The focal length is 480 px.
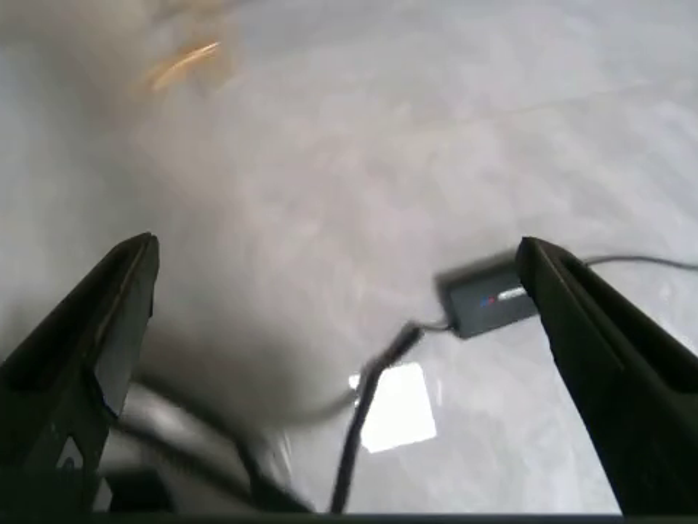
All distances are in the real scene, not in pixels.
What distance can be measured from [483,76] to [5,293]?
3.162 feet

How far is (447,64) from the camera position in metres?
0.908

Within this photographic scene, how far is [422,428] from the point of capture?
877mm

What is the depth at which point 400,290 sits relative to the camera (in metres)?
0.869

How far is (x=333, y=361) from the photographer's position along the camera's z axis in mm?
855

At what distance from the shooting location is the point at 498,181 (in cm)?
90.4

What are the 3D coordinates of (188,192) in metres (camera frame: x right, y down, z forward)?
(-0.294, -0.125, 0.835)

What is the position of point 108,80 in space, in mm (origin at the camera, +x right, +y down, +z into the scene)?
(-438, -329, 818)

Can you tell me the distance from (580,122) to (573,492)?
2.273 ft

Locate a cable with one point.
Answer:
[492, 296]

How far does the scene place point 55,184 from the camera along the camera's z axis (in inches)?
31.62

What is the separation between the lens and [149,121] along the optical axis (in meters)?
0.829

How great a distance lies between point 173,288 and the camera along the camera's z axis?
2.697ft

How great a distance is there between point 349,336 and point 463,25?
0.625 m

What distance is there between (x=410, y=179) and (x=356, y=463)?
52.6 cm
